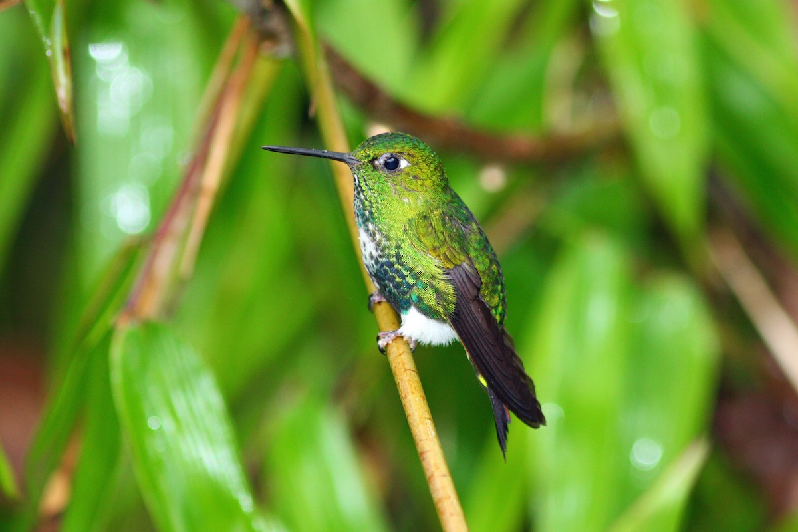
Let's figure out how wide the hummingbird at (433,266) is. Give it in inches.
Answer: 1.0
